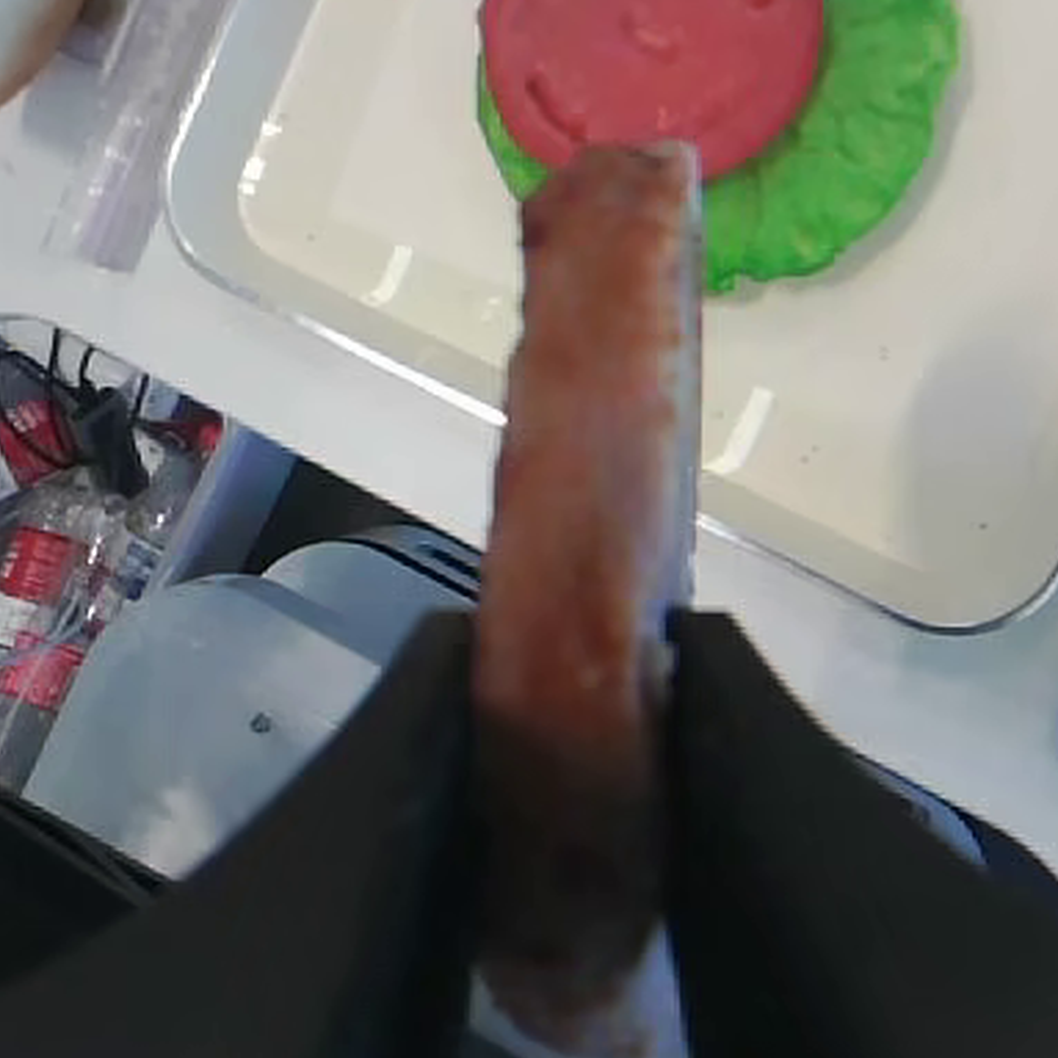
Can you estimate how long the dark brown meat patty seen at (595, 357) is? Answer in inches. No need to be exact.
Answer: 3
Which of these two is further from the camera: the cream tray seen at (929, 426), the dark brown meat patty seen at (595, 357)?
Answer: cream tray
